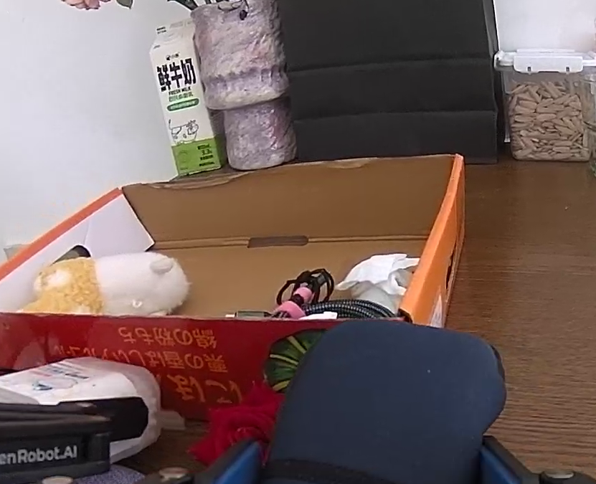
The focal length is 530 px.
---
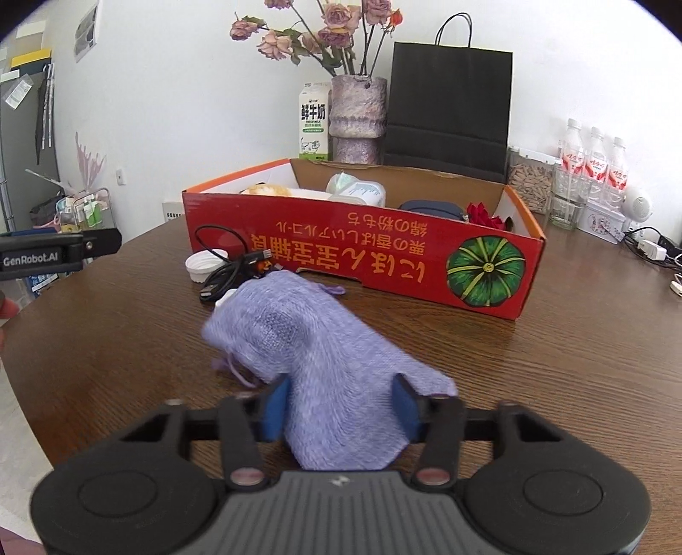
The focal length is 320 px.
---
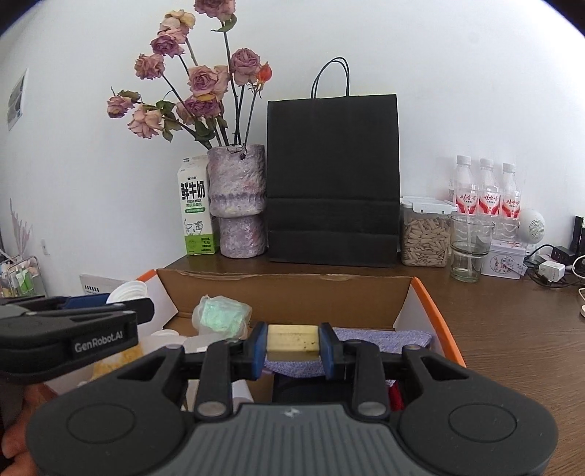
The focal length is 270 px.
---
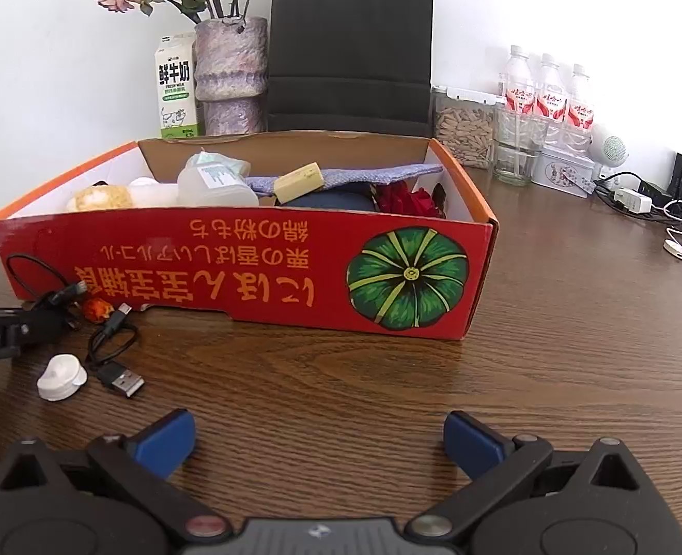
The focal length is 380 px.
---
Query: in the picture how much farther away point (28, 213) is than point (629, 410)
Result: Roughly 2.6 inches farther from the camera.
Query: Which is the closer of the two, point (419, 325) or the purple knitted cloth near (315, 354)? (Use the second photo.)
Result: Pretty sure it's the purple knitted cloth near (315, 354).
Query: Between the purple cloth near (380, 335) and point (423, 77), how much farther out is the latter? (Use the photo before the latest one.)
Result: Estimated 9.9 inches.
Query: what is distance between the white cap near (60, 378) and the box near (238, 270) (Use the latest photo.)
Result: I'd say 4.5 inches.
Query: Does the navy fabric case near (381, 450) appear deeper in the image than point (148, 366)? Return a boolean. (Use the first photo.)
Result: false
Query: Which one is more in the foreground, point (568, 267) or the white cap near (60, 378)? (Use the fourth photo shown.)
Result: The white cap near (60, 378) is closest.
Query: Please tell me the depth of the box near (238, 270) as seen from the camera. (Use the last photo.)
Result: 7.7 inches or so.
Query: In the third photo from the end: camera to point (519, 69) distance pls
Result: 18.9 inches.
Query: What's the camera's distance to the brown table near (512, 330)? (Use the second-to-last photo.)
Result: Around 10.9 inches.
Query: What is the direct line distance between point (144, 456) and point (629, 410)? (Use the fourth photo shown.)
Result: Estimated: 9.2 inches.
